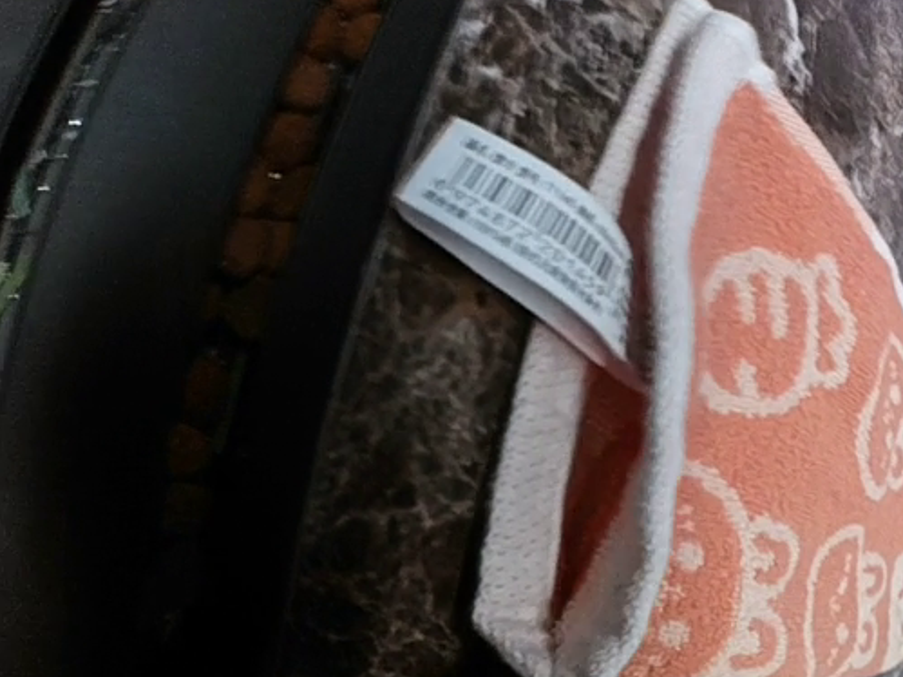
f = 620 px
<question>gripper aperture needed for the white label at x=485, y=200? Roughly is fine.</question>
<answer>2 centimeters</answer>
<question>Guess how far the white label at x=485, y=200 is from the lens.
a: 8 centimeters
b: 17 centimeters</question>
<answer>a: 8 centimeters</answer>
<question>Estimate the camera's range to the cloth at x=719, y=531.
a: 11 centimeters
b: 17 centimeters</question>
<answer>a: 11 centimeters</answer>
